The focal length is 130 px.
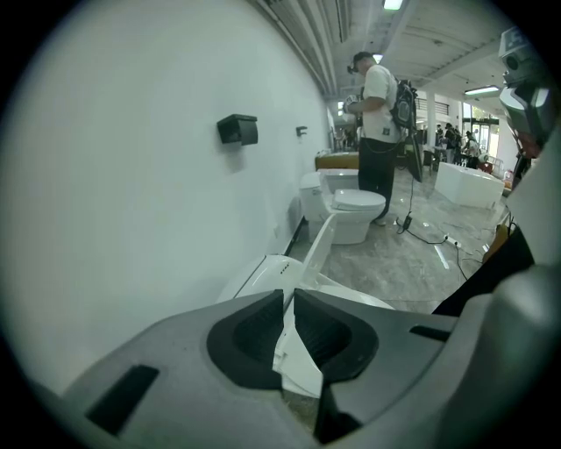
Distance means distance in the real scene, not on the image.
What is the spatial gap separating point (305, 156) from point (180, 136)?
1.593 m

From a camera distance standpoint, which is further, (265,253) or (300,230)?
(300,230)

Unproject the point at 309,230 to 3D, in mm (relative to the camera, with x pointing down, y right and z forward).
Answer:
(47, 242, 1301)

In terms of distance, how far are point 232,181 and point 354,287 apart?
3.404 feet

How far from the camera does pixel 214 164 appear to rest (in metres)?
0.484

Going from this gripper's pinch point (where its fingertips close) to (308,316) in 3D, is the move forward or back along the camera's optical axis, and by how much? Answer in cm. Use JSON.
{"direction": "back", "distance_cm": 2.4}

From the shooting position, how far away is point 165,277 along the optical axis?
32.6 centimetres

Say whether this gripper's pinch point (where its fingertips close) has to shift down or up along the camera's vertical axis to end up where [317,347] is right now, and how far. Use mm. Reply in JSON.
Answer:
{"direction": "down", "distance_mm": 34}

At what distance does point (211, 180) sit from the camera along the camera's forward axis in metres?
0.484

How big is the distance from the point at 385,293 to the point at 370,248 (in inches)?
18.39

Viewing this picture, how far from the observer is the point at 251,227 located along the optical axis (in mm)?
743

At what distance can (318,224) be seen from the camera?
1194 mm

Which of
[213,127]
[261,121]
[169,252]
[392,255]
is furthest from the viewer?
[392,255]

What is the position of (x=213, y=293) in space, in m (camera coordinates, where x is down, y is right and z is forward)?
(0.298, -0.315, 0.505)

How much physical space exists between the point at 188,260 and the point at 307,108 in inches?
95.64

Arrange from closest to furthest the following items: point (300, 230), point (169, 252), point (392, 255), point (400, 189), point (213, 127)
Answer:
1. point (169, 252)
2. point (213, 127)
3. point (392, 255)
4. point (300, 230)
5. point (400, 189)

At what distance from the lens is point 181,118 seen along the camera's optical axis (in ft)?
1.027

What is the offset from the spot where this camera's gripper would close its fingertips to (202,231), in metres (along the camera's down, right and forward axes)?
(-0.028, -0.328, 0.352)

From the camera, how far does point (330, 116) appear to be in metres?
3.649

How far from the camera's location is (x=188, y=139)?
0.364m

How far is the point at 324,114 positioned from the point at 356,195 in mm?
3792

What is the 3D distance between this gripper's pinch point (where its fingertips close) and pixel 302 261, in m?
1.123

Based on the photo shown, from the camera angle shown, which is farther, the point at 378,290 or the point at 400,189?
the point at 400,189

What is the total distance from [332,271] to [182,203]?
107.1 centimetres

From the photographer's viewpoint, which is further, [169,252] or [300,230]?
[300,230]

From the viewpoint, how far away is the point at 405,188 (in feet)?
6.624

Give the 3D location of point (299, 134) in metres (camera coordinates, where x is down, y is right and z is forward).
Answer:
(-1.053, 0.161, 1.361)
